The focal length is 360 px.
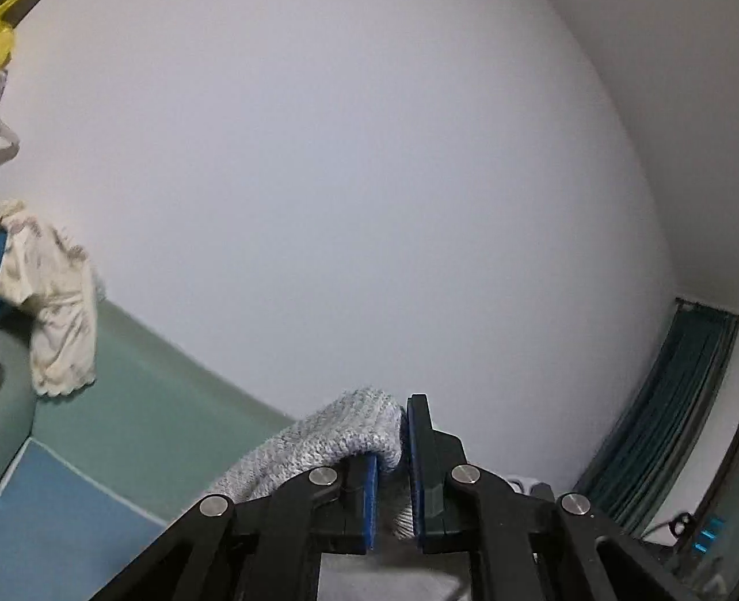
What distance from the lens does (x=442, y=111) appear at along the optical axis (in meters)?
0.875

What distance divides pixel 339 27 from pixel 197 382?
990mm

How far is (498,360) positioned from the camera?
3.442 feet

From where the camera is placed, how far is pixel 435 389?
0.996 meters

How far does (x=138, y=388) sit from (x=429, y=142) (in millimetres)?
951

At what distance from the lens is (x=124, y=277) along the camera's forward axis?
718 millimetres

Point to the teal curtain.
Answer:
[668, 409]

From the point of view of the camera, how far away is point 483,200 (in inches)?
37.44

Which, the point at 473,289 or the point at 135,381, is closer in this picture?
the point at 135,381

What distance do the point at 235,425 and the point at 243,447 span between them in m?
0.058

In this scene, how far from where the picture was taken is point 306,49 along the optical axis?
747 mm

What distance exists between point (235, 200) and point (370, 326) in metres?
0.460

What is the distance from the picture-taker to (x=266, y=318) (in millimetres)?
831

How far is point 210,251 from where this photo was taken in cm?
76.8

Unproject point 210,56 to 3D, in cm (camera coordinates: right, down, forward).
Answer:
(-41.8, -62.2, 68.1)

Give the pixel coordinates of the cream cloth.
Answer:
(52, 311)

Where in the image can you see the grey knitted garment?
(340, 437)

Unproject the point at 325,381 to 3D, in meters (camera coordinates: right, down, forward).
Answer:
(-0.115, 0.209, 0.895)
